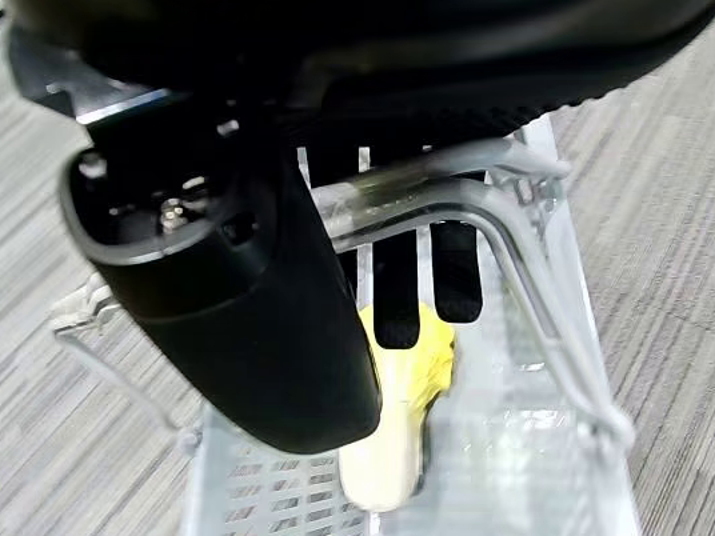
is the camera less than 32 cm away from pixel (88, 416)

No.

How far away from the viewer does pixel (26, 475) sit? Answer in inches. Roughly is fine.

Approximately 28 in.

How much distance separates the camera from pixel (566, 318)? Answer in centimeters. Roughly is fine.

Approximately 10 cm.

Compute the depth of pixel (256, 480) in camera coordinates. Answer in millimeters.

Approximately 273 mm.

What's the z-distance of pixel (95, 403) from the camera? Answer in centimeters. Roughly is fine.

Approximately 76 cm.

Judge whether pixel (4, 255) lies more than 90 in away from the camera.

No.

